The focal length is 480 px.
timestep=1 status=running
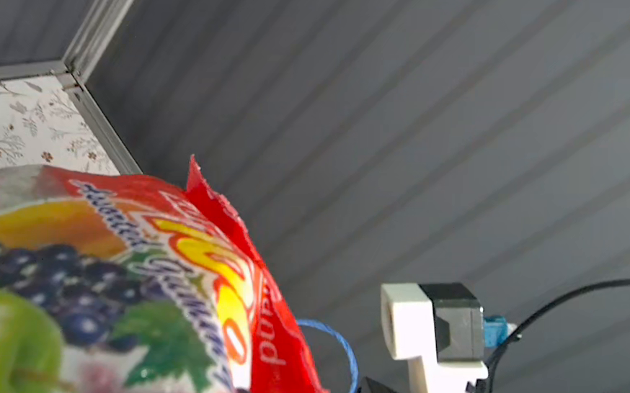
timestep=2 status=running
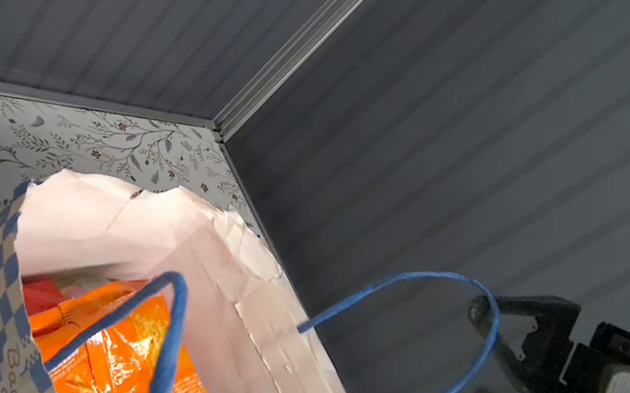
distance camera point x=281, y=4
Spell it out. Eighty-three centimetres.
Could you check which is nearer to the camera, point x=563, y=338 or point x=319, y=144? Point x=563, y=338.
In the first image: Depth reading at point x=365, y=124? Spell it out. Sixty-four centimetres.
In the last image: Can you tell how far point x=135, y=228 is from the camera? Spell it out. Thirty-two centimetres.
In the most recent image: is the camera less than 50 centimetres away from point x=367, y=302 No.
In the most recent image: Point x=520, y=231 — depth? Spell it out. Seventy-seven centimetres.
